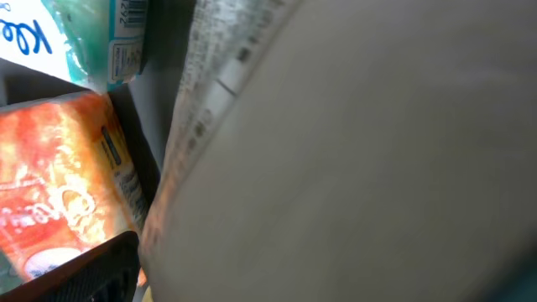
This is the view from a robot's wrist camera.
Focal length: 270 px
- In gripper coordinates, how is the orange snack packet offset from the fingertips? Report lengths in cm.
- 6.4 cm left, 1.8 cm up and 0.1 cm forward
